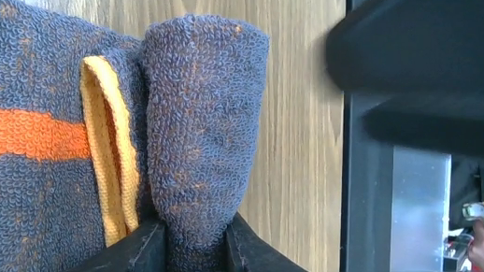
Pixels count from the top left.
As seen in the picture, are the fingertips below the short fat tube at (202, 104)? yep
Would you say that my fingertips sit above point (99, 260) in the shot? yep
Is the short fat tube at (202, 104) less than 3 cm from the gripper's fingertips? nope
